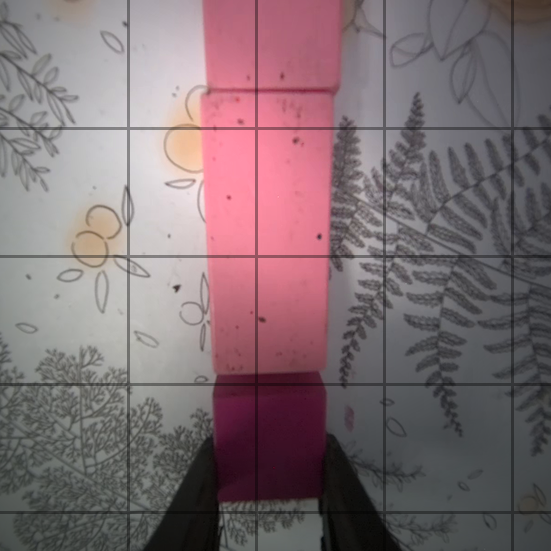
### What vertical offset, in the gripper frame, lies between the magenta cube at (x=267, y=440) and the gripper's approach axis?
0.7 inches up

